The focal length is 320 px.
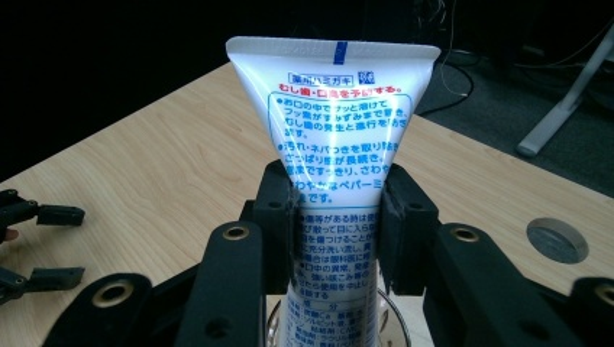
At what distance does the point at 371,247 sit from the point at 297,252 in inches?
0.83

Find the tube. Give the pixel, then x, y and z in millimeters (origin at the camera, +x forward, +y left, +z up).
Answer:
(336, 180), at (87, -8, -2)

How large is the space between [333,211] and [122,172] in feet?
1.345

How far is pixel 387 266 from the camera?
0.084 m

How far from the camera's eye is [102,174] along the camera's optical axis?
41.4cm

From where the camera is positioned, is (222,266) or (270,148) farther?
(270,148)

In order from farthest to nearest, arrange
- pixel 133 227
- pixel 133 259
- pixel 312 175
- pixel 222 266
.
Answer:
pixel 133 227 > pixel 133 259 > pixel 312 175 > pixel 222 266

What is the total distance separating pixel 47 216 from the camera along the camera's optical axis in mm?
331

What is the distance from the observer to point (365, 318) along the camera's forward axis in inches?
3.62

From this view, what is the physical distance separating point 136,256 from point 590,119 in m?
1.691

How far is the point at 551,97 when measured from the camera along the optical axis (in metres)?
1.392

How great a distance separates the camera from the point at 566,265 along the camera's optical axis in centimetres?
27.9

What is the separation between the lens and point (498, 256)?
0.064m

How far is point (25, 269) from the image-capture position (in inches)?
12.86

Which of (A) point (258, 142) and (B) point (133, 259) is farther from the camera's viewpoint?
(A) point (258, 142)

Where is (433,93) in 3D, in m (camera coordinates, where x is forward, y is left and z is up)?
(1.490, -0.604, 0.381)

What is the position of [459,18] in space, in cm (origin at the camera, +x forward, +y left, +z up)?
(159.7, -78.4, 79.5)

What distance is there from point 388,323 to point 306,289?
0.111 metres

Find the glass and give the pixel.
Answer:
[394,327]
